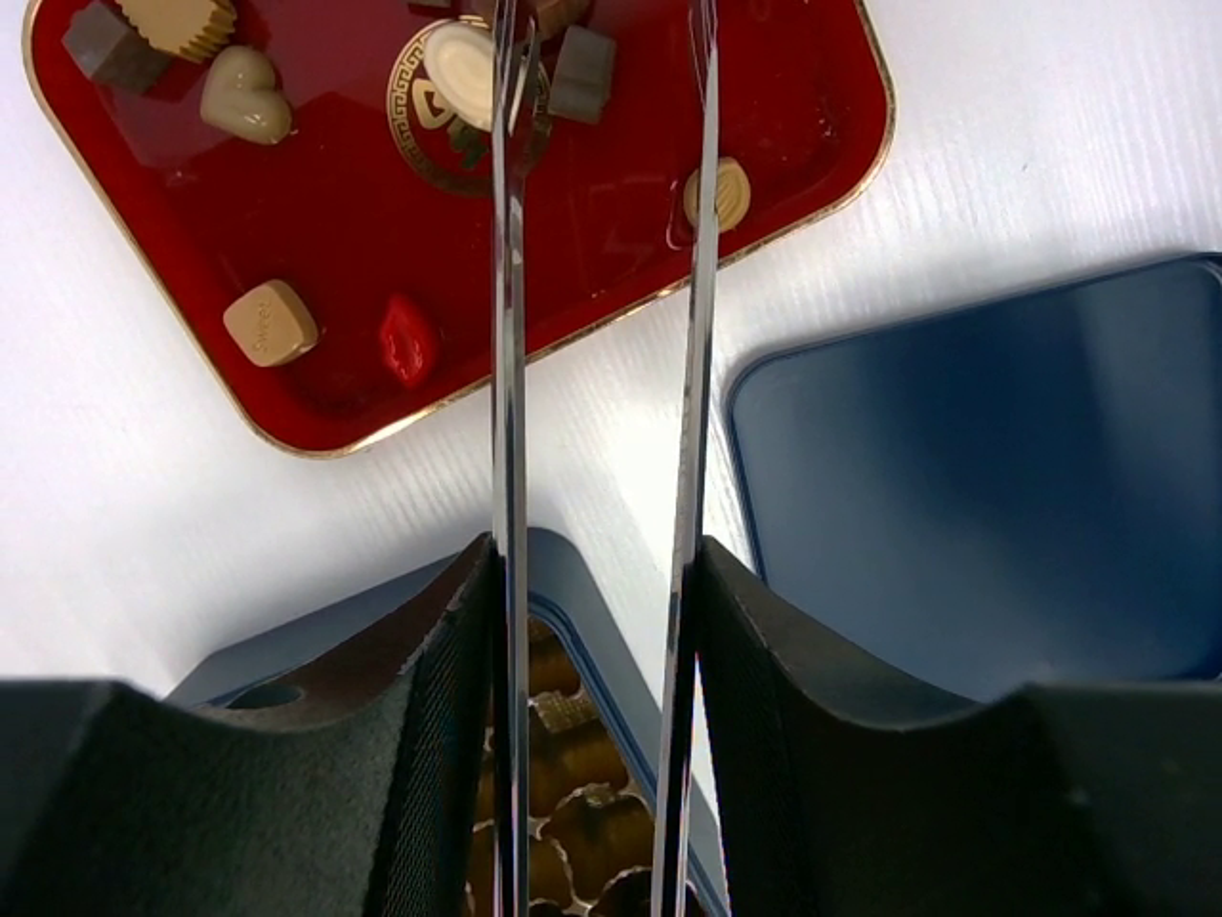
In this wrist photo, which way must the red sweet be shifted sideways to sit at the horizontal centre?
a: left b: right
b
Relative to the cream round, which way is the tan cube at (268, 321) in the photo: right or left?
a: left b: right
a
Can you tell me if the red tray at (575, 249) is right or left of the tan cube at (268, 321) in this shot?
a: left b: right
b
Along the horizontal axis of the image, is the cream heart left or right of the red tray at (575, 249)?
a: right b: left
b
